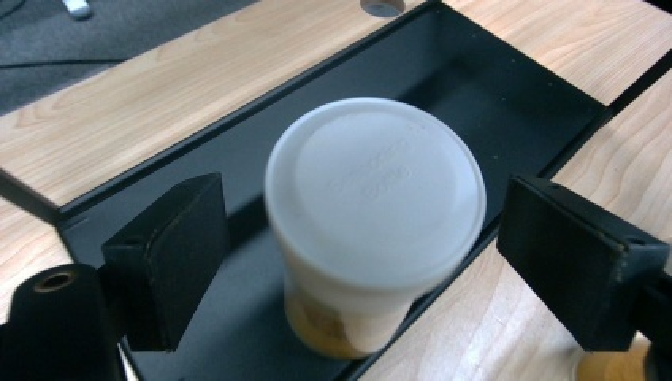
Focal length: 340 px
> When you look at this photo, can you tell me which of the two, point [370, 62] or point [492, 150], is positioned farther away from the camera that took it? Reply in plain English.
Point [370, 62] is deeper.
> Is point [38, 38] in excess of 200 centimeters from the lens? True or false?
false
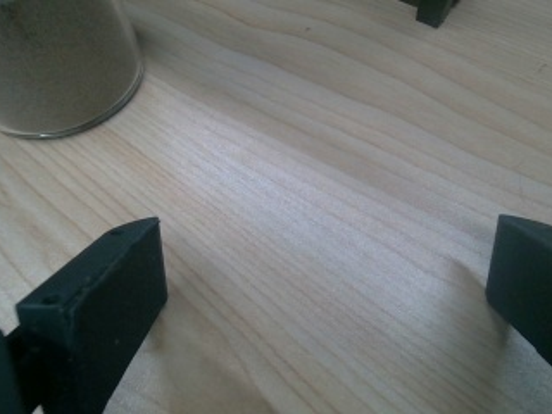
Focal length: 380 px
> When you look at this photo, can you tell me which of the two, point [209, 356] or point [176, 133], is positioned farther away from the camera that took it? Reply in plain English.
Point [176, 133] is deeper.
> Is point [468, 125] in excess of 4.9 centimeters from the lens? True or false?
true
